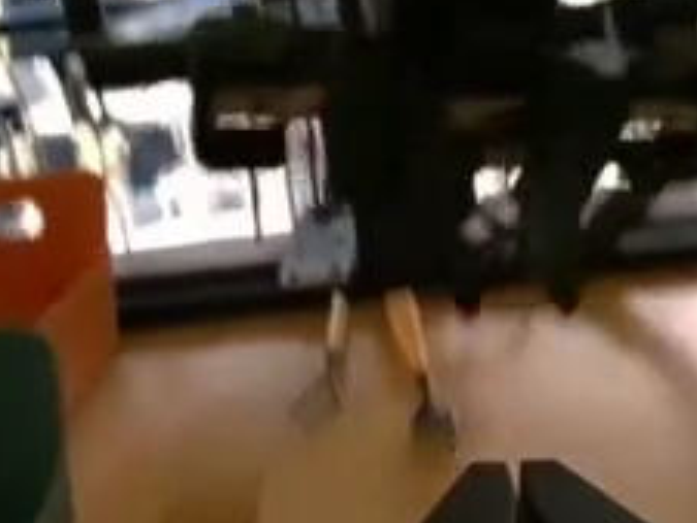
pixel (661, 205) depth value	75.6 cm
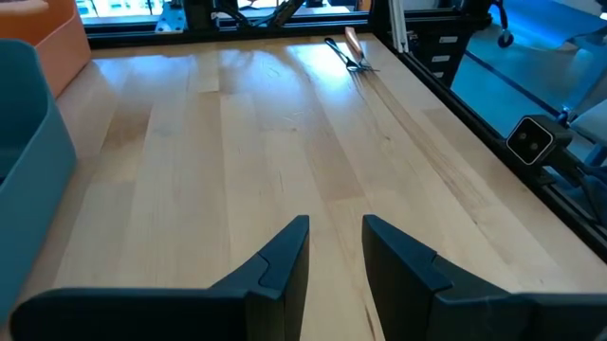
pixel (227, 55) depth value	54.5 cm
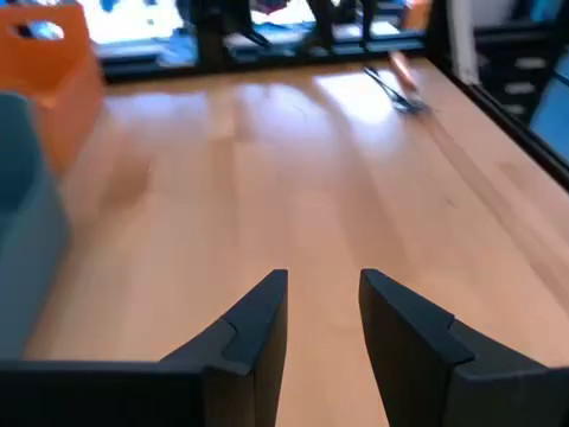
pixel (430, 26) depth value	60.8 cm
